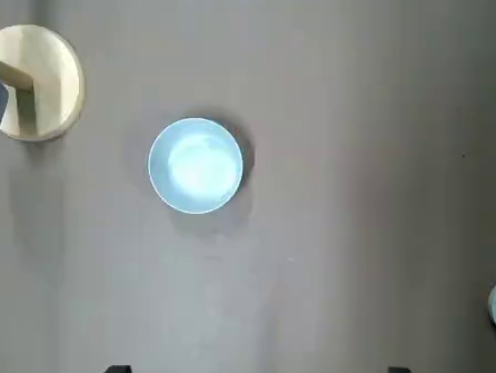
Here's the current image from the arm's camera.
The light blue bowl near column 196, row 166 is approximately 0.12 m in width.
